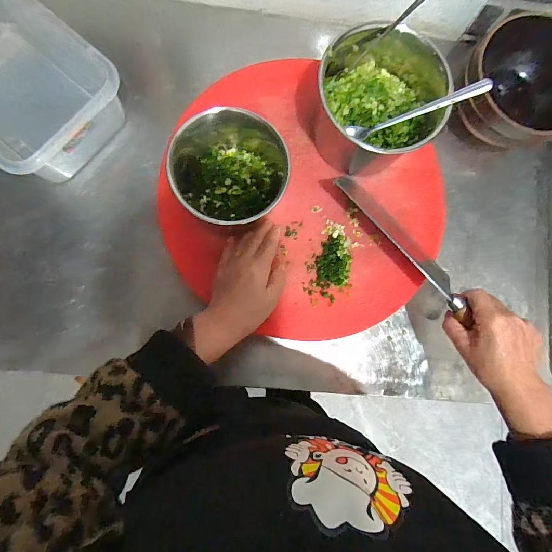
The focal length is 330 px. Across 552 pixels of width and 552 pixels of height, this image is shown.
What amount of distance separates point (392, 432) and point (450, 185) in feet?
3.34

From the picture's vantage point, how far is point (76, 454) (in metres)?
0.27

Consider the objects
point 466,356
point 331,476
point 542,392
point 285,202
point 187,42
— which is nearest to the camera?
point 331,476

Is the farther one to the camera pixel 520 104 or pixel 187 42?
pixel 187 42

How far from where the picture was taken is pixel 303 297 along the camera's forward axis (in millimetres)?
453

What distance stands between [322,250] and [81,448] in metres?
0.34

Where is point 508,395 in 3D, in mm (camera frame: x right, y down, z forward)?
(241, 124, 342)

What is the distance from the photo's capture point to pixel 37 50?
0.49 metres

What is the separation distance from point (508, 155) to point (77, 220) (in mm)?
683

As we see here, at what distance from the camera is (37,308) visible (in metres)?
0.46

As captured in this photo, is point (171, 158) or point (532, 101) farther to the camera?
point (532, 101)

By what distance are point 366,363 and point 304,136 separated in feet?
1.13

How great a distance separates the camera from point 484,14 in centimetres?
51.8

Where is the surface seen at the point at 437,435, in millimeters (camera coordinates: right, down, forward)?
(605, 597, 1233)

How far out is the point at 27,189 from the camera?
0.47 meters

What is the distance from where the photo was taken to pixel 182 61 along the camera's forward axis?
2.075ft

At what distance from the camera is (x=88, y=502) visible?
0.775ft

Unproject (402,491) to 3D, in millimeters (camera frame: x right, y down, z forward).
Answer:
(87, 148, 227)

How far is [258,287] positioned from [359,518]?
0.769ft

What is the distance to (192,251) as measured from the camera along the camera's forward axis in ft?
1.47

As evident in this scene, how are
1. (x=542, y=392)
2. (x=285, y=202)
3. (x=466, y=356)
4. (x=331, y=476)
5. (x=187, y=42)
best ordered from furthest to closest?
(x=187, y=42) > (x=285, y=202) > (x=466, y=356) > (x=542, y=392) > (x=331, y=476)

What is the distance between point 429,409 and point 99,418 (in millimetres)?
1271

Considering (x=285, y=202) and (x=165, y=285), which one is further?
(x=165, y=285)
